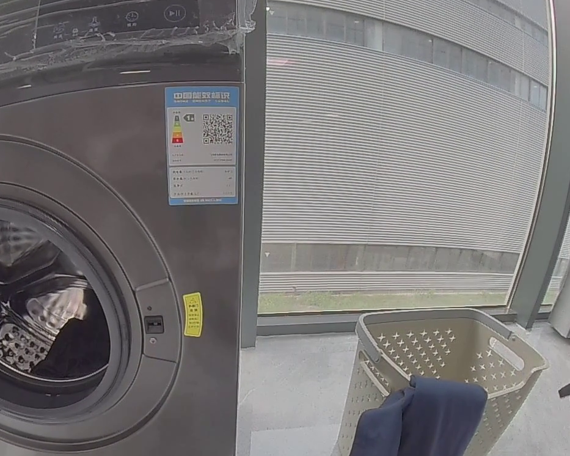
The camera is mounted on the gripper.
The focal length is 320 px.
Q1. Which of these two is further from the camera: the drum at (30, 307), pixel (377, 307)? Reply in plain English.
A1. Given the drum at (30, 307) and pixel (377, 307), the farther one from the lens is pixel (377, 307).

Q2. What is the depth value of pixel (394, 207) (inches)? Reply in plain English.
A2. The camera is separated from pixel (394, 207) by 50.5 inches.

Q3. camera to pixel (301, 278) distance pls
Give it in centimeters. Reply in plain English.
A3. The range from the camera to pixel (301, 278) is 124.9 centimeters.

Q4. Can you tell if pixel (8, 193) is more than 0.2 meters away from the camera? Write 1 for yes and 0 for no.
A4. 1

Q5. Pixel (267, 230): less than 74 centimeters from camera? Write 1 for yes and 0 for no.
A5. 0

